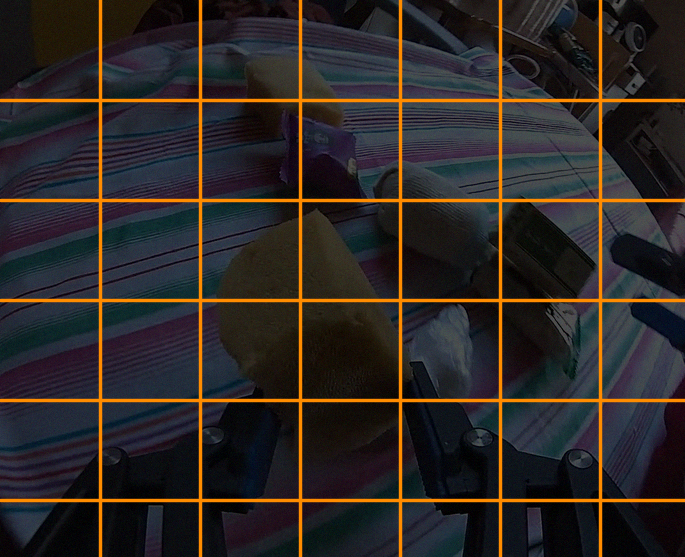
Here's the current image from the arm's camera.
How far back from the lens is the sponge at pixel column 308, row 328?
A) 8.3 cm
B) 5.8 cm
A) 8.3 cm
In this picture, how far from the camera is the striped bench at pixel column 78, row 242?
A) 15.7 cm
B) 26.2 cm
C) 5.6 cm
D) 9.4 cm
A) 15.7 cm
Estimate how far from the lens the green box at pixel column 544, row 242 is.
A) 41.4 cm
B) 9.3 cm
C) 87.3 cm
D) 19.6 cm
D) 19.6 cm
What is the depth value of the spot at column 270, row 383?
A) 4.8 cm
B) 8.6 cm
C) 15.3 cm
B) 8.6 cm
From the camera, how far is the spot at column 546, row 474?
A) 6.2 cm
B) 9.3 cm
A) 6.2 cm
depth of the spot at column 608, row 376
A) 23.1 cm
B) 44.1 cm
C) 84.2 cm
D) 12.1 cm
A) 23.1 cm
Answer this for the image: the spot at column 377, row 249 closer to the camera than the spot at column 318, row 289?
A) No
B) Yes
A) No
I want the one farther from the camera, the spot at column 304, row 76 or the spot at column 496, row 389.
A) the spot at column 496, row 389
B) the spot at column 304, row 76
B) the spot at column 304, row 76
